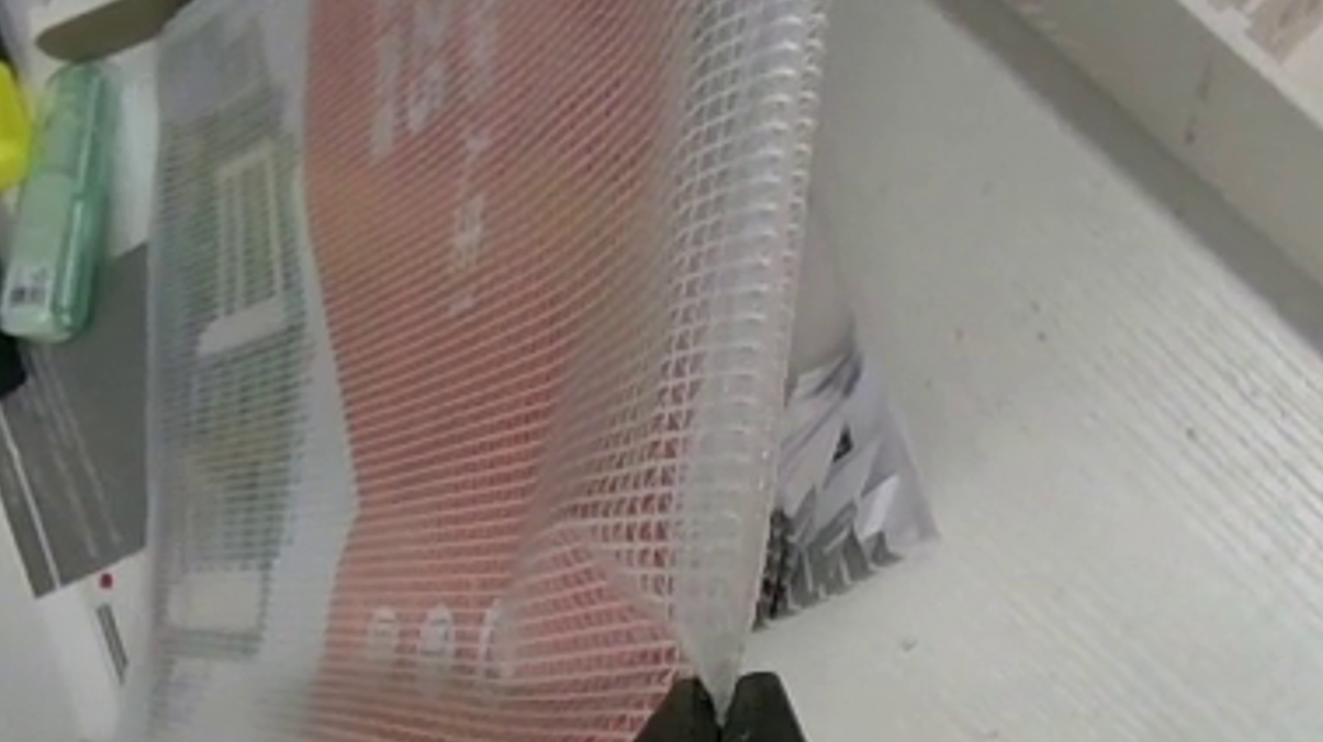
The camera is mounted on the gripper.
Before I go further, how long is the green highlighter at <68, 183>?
It measures roughly 8.5 cm.
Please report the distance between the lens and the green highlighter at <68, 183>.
It's about 40.4 cm away.
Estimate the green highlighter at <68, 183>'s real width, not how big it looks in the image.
Roughly 2.5 cm.
